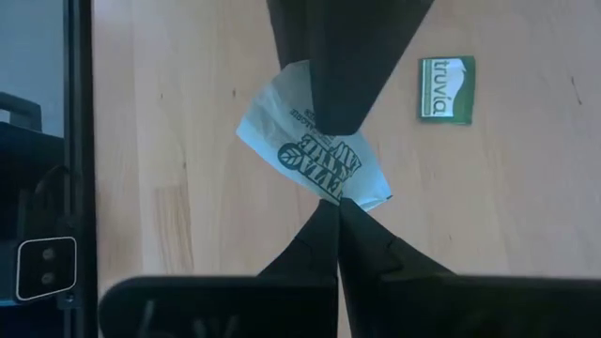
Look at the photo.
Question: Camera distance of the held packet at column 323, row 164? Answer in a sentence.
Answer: It's roughly 4.0 inches from the lens.

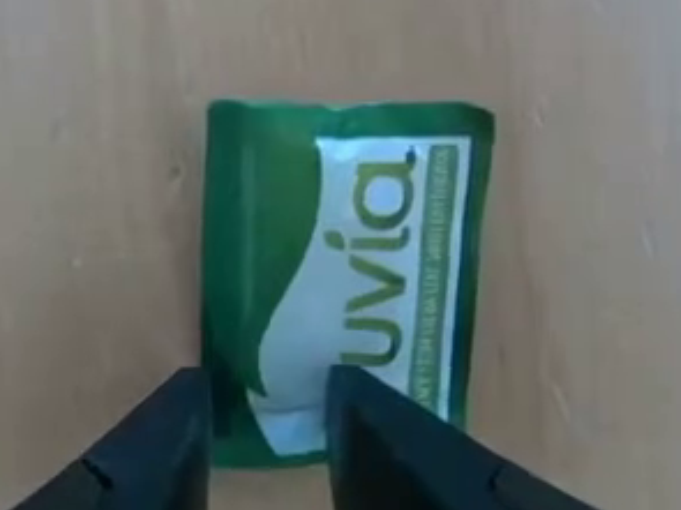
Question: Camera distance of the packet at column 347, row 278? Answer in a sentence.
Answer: It's roughly 3.4 inches from the lens.

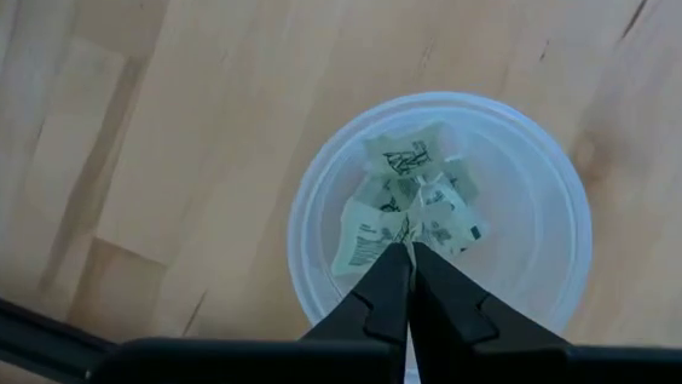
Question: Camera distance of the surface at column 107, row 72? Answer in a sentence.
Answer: It's roughly 8.4 inches from the lens.

